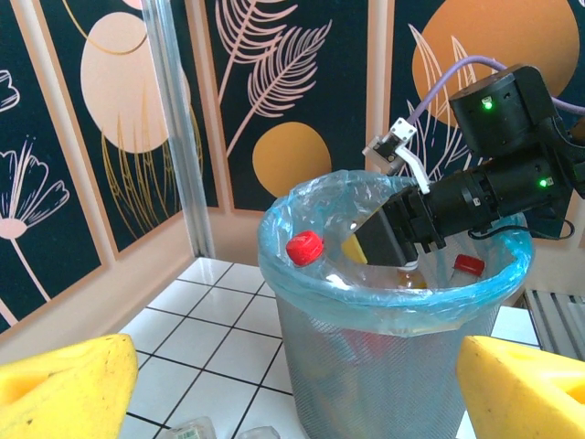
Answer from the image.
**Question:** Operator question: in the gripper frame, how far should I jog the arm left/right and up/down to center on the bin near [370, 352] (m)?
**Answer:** Right 0.068 m and down 0.173 m

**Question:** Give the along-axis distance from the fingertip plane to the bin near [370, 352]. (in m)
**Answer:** 0.166 m

